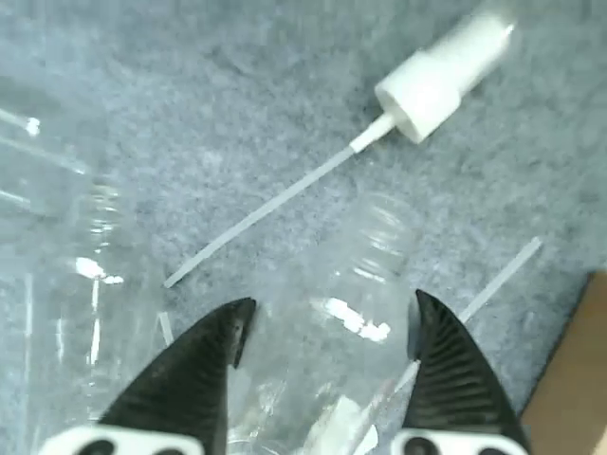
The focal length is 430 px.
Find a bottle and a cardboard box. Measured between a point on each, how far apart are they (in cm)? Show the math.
Bottle: pixel (98, 300), depth: about 17.0 cm
Cardboard box: pixel (565, 412), depth: about 16.1 cm
Gap in the image plane: about 18.4 cm
Depth gap = 17.0 - 16.1 = 0.9 cm
Total distance = sqrt(gap in the image plane^2 + depth gap^2) = sqrt(18.4^2 + 0.9^2) = 18.4 cm
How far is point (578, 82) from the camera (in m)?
0.15
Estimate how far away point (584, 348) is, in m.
0.16
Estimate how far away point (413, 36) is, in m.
0.14
